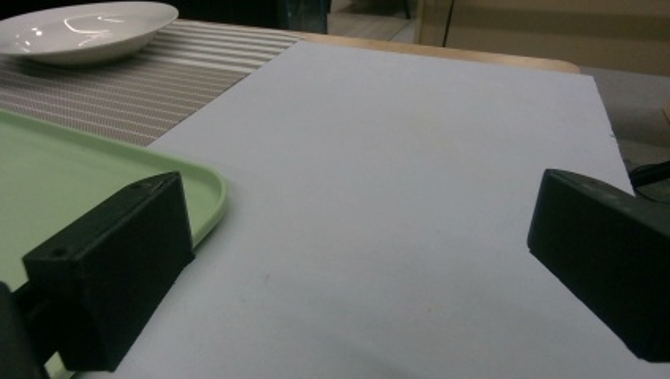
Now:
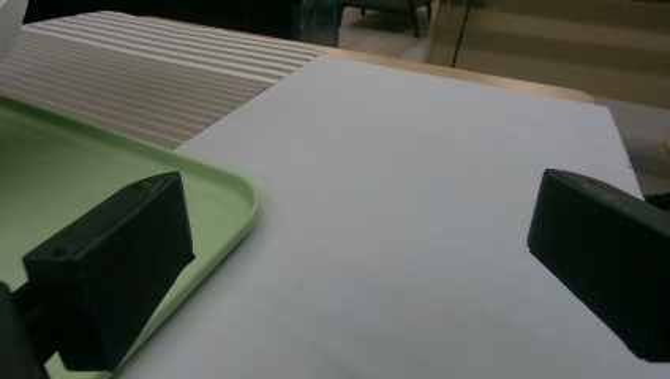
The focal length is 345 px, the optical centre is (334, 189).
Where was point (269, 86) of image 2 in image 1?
[245, 76]
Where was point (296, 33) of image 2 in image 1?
[283, 22]
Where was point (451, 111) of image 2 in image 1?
[430, 90]
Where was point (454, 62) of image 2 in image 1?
[445, 41]
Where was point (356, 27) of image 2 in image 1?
[346, 13]
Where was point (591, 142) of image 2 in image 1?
[574, 113]
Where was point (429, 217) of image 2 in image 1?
[403, 199]
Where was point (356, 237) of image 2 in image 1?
[328, 224]
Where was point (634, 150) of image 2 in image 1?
[631, 119]
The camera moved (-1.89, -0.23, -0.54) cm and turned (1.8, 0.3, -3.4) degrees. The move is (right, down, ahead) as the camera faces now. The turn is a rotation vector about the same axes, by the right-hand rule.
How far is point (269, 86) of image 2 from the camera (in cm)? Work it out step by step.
Match in image 1: (245, 76)
Lens distortion: small
Without the rotation = (245, 76) rotated by (-1.8, -0.3, 3.4) degrees = (250, 83)
Parallax in x = 250 - 269 = -19 px
Pixels from centre = 250 - 334 = -84 px
Depth = (focal length * move right - pixels from centre * move ahead) / parallax = (345 * (-1.89) - (-84) * (-0.54)) / (-19) = (-652.05 - 45.36) / (-19) = -697.41 / (-19) = 36.7 cm
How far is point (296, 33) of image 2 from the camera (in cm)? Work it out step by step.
Match in image 1: (283, 22)
Lens distortion: small
Without the rotation = (283, 22) rotated by (-1.8, -0.3, 3.4) degrees = (291, 32)
Parallax in x = 291 - 296 = -5 px, too small to triangulate
Depth ≈ 158.3 cm
